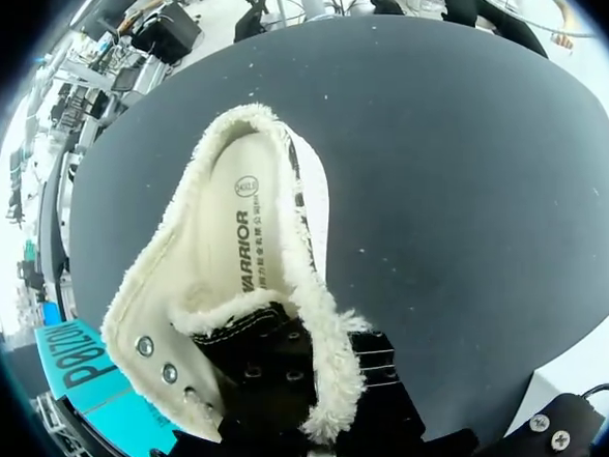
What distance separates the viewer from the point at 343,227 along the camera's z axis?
134mm

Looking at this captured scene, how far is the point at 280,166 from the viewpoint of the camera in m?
0.09

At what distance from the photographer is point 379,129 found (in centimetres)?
13.1

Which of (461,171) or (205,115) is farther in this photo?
(205,115)

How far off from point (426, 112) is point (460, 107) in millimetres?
33

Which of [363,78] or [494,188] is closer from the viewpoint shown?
[494,188]

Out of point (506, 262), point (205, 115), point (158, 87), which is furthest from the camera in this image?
point (158, 87)

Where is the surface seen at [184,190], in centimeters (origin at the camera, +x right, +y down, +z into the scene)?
(-6.3, -2.0, 10.2)

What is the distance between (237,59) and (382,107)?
0.16m

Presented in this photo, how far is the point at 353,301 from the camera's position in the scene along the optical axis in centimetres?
12.9

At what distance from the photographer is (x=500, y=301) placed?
3.99 inches

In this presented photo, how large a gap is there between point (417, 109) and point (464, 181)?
0.200 ft

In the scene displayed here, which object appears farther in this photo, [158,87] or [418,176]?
[158,87]

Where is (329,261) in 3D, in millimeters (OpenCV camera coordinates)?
(16, 21, 134)

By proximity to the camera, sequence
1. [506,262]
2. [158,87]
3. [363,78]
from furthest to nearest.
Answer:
[158,87], [363,78], [506,262]

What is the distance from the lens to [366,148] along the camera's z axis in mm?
133

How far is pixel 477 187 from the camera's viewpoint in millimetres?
112

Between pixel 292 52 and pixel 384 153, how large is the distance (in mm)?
133

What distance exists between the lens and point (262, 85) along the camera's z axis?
0.513 feet

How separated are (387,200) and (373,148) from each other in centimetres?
3.6

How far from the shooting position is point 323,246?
134mm

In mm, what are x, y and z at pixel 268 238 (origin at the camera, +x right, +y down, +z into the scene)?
(-18, 5, 111)

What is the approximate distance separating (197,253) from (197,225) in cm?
1.5
